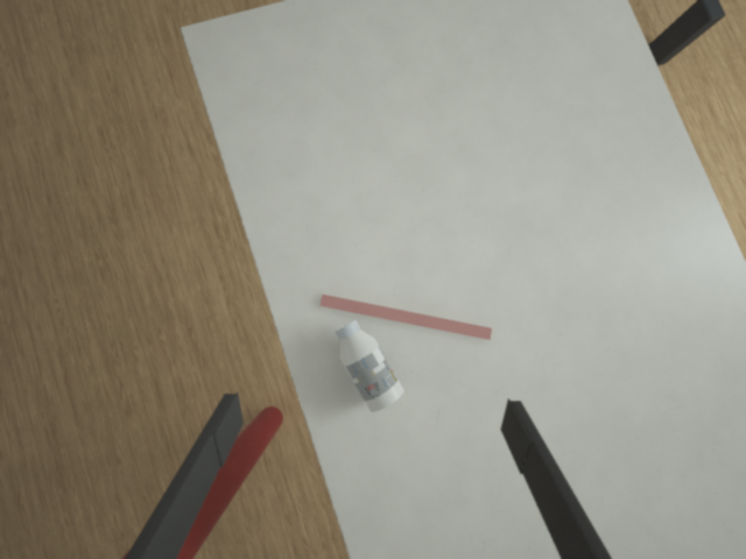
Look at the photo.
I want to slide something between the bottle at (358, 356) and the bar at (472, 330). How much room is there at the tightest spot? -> 1.5 centimeters
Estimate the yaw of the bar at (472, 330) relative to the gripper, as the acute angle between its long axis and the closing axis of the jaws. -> 10°
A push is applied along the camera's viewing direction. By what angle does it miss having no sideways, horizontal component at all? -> 7°
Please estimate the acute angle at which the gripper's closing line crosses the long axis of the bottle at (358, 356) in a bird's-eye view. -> 59°
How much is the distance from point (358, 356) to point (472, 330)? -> 16.3 centimeters
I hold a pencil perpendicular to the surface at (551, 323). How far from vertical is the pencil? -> 0°
